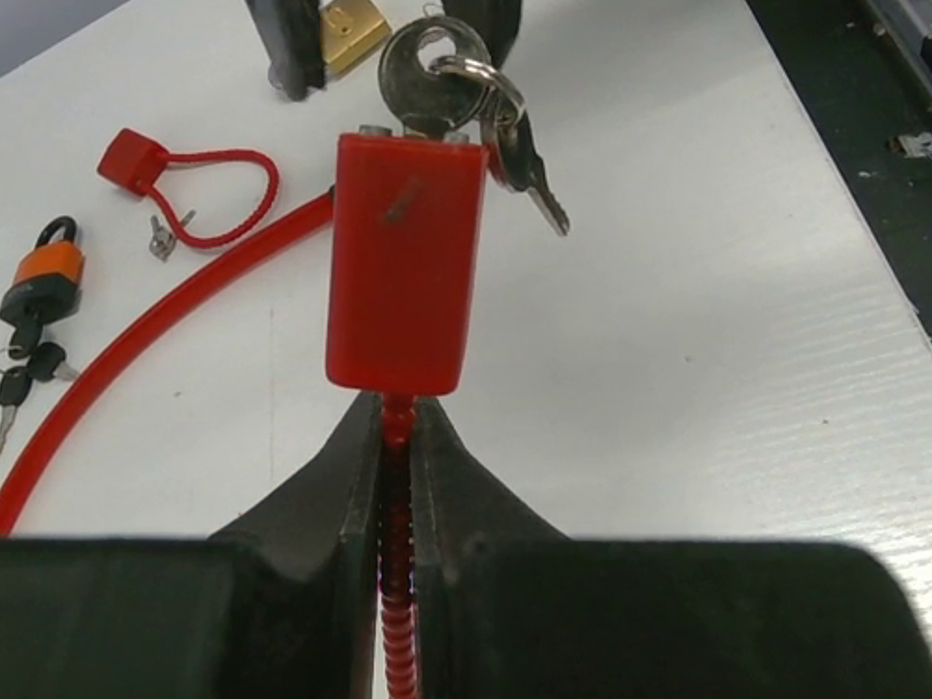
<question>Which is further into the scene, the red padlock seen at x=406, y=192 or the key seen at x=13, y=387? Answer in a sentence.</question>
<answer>The key is the more distant one.</answer>
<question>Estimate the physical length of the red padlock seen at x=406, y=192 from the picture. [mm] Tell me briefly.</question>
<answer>Maybe 31 millimeters.</answer>
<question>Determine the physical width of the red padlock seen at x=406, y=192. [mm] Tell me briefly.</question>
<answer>Best guess: 16 millimeters.</answer>
